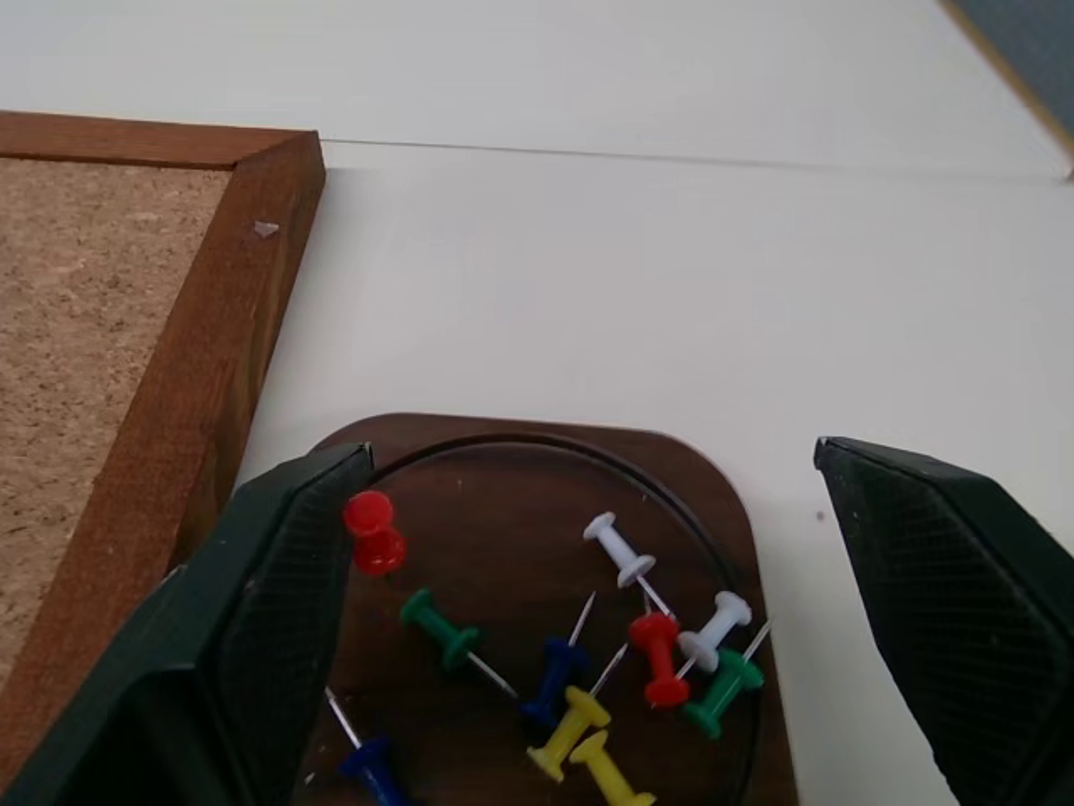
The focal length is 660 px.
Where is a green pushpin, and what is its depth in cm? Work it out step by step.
Location: (735, 675)
Edge pixels: (695, 722), (767, 634)
Apparent size = sqrt((767 - 695)^2 + (722 - 634)^2) = 114 px
Physical size ≈ 2.1 cm
Distance = focal length * physical size / apparent size = 660 * 2.1 / 114 = 12.2 cm
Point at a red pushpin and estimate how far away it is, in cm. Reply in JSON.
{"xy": [655, 633], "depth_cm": 11.7}
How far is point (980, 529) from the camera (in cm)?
6.7
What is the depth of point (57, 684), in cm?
10.1
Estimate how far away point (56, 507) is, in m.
0.119
